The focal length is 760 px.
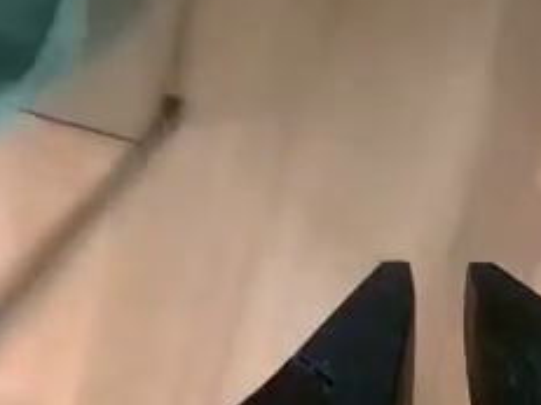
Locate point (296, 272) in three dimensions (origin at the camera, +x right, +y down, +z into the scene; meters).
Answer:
(0.013, 0.031, 0.347)

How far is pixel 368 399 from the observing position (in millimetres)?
66

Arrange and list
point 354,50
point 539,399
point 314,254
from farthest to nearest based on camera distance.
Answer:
point 314,254 → point 354,50 → point 539,399

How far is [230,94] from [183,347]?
123 millimetres

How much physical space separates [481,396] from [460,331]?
26.7 cm

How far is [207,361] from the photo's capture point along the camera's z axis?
0.368 m

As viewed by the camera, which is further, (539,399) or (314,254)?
(314,254)

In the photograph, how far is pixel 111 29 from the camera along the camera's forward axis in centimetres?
22.1

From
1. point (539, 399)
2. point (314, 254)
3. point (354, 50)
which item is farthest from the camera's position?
point (314, 254)

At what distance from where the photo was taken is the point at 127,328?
0.367m

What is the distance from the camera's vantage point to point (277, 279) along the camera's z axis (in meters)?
0.349

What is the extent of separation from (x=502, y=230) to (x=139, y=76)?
6.58 inches

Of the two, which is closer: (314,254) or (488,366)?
(488,366)

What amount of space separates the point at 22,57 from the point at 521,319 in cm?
21.7

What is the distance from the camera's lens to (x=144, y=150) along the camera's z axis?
33.8 cm

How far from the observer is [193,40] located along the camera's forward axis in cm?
31.9

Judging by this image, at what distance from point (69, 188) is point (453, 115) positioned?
0.559ft

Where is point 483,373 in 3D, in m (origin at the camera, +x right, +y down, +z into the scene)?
(0.026, 0.020, 0.089)

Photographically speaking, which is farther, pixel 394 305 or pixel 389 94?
pixel 389 94

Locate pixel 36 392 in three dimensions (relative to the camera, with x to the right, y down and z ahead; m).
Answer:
(-0.109, 0.090, 0.384)

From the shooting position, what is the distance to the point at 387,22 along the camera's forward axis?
1.003ft

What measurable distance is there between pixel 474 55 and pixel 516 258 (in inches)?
3.72

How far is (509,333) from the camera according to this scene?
0.258 ft
